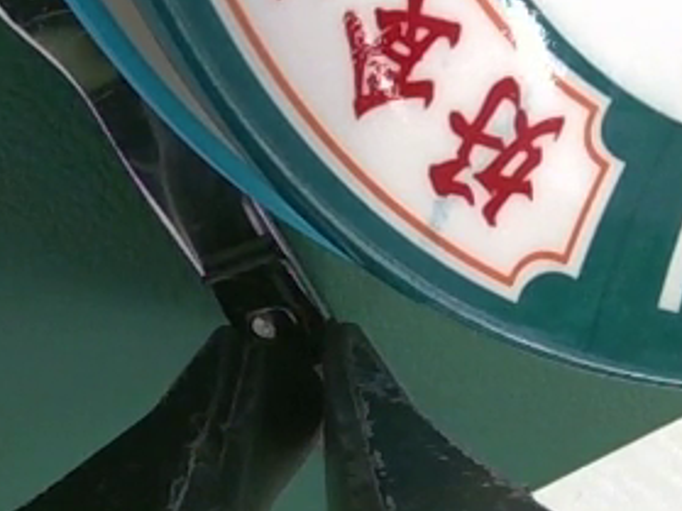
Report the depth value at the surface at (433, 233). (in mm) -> 112 mm
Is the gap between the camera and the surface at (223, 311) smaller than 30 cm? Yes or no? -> yes
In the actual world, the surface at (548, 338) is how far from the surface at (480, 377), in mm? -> 63 mm
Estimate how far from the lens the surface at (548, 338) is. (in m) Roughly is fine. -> 0.12 m
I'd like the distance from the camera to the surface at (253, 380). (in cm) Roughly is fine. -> 11 cm
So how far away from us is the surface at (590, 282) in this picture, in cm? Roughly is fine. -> 12 cm
